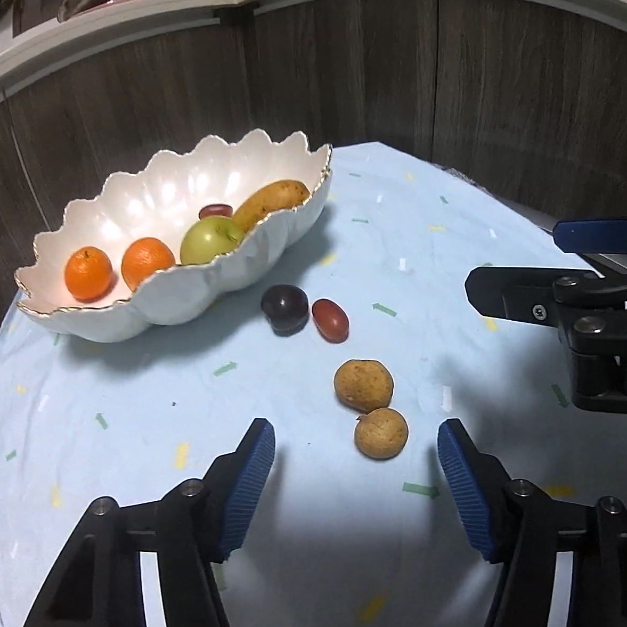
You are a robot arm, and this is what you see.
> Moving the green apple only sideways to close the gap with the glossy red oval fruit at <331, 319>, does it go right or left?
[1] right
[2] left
1
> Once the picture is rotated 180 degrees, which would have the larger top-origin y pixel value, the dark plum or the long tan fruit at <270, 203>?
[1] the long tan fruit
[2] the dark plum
1
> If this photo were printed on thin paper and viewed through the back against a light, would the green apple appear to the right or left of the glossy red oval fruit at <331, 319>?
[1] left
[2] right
2
